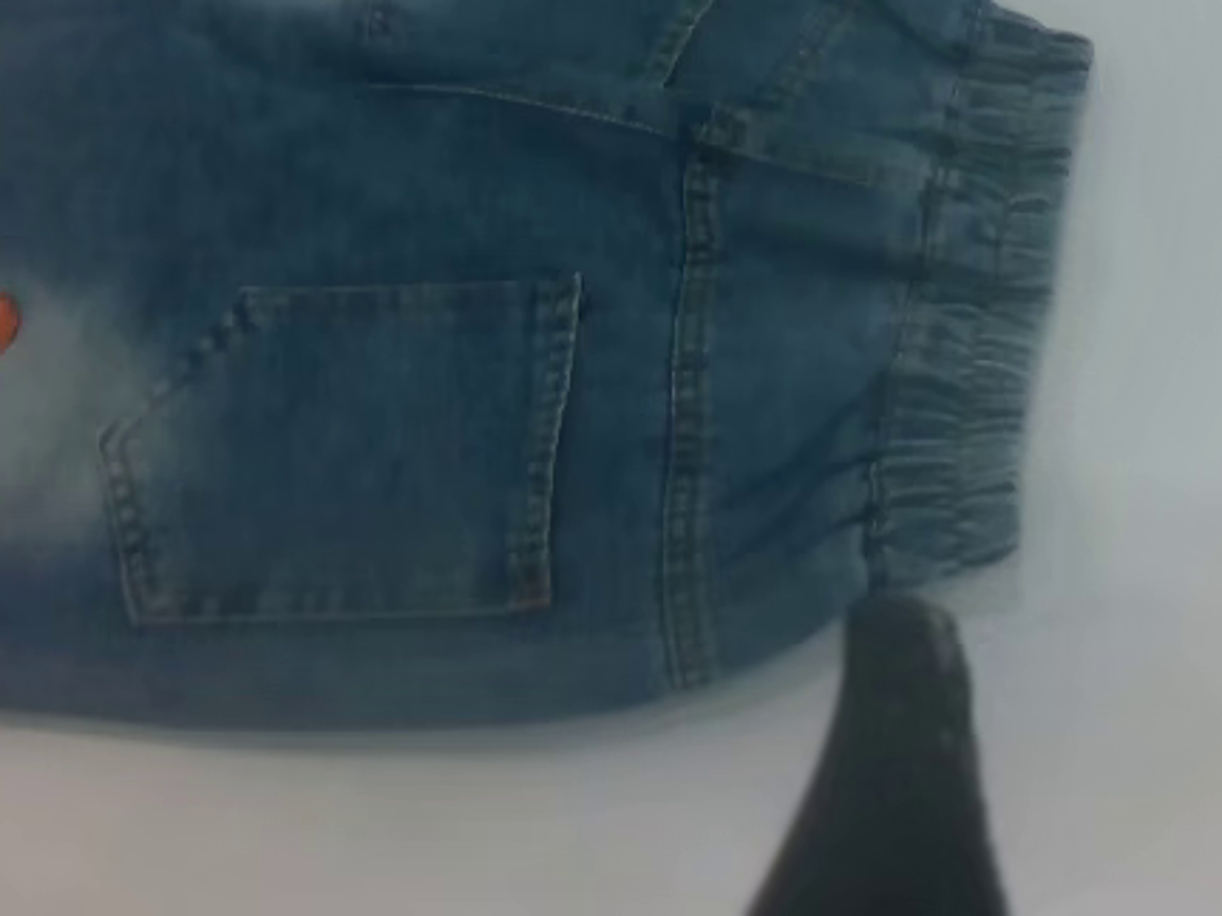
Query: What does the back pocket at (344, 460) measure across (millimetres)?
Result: 132 millimetres.
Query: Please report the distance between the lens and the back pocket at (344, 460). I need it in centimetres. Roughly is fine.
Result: 51 centimetres.
